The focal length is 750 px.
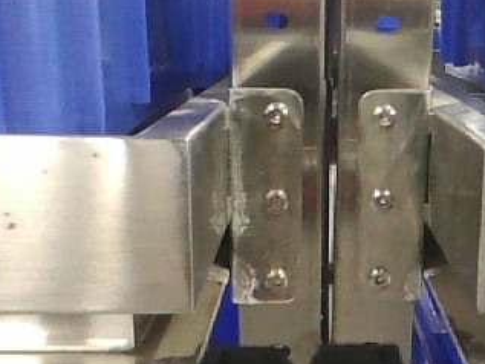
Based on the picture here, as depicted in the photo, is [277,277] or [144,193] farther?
[277,277]

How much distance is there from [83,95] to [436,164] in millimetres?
175

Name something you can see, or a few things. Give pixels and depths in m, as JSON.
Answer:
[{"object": "steel uprights", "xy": [335, 31], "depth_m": 0.381}]

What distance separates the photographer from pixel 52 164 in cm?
28.8

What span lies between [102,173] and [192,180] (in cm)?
3.3

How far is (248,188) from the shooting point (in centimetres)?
39.0

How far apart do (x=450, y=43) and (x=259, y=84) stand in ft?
1.702

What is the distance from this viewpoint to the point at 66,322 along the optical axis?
1.042 feet

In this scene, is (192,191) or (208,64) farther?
(208,64)

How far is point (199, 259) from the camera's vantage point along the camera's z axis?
31.8 centimetres

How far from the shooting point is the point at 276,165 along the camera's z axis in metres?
0.390

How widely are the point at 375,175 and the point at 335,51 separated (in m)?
0.069

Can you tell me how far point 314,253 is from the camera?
1.344ft

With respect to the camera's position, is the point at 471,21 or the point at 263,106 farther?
the point at 471,21

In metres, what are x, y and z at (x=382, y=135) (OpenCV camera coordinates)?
(0.073, -0.024, 0.391)

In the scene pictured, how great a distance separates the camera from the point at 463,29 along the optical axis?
2.588ft

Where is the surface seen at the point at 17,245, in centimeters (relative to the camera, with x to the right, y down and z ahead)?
(-8.6, 2.4, 29.7)

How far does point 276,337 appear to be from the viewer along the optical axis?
0.428 meters
